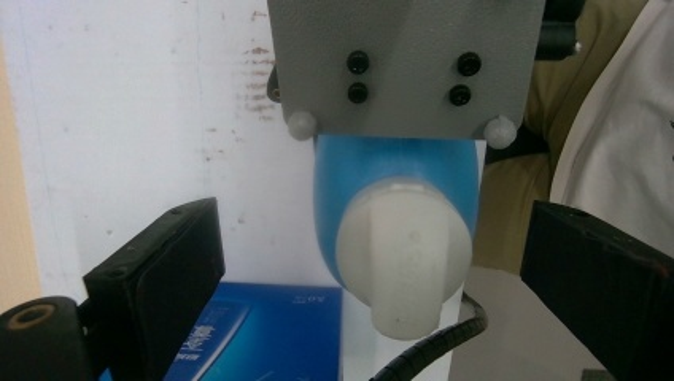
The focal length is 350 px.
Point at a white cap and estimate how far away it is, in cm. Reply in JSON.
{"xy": [402, 237], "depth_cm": 7.9}
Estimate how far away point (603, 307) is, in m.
0.070
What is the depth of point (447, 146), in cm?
9.9
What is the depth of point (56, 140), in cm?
37.1
